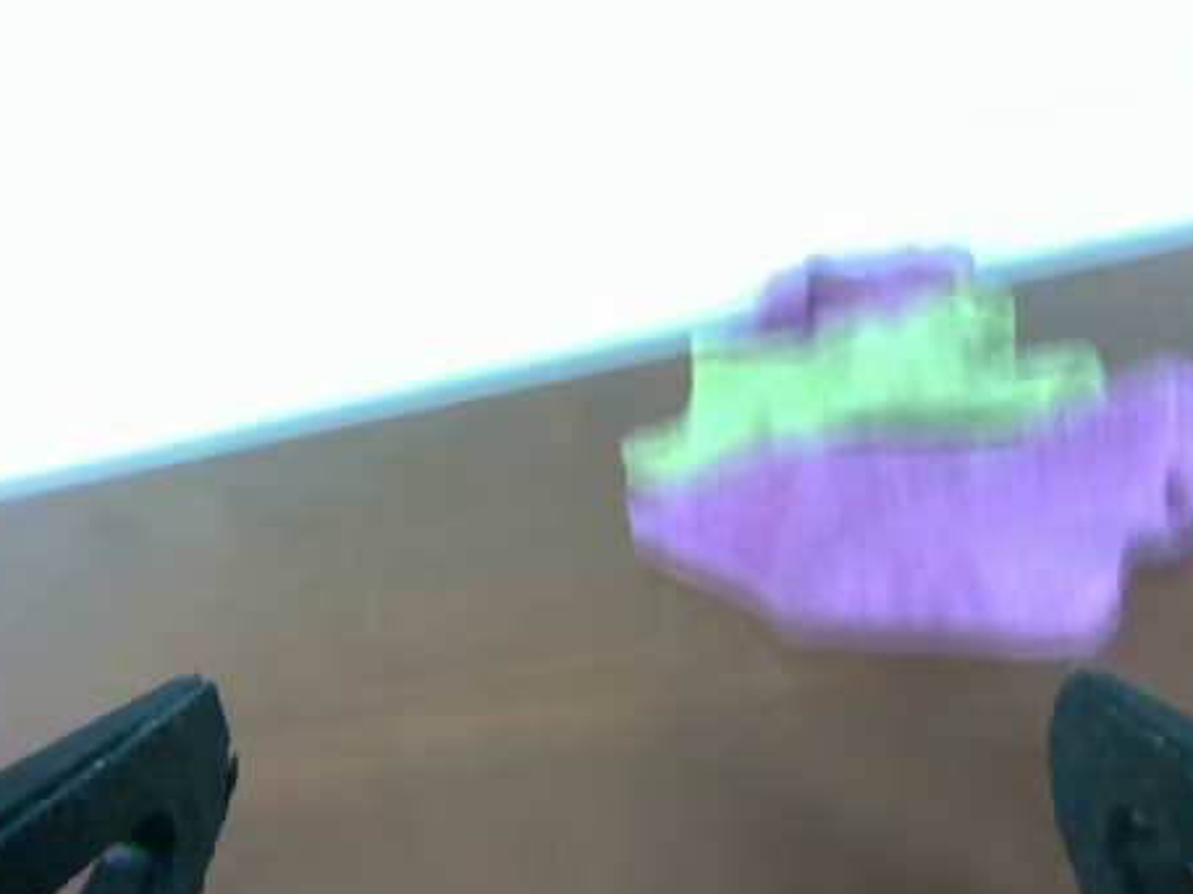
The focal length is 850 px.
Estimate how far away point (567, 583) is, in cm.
44.5
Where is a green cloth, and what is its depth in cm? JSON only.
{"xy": [916, 368], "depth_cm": 44.9}
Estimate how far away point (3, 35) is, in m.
0.526
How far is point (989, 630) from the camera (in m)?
0.353
